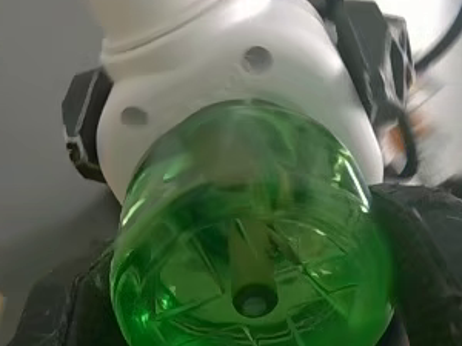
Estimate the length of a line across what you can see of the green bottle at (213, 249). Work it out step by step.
Actual size ≈ 4.0 cm
Opposite edges: (116, 249), (387, 249)
Size in pixels = 387 - 116 = 271 px
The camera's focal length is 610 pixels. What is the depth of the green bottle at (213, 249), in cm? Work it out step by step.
Distance from the camera = focal length * actual size / size in pixels = 610 * 4.0 / 271 = 9.0 cm
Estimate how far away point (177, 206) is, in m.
0.088
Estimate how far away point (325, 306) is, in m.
0.091
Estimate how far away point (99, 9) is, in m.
0.118
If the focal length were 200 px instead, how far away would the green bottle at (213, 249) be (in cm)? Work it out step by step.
Distance from the camera = focal length * actual size / size in pixels = 200 * 4.0 / 271 = 3.0 cm
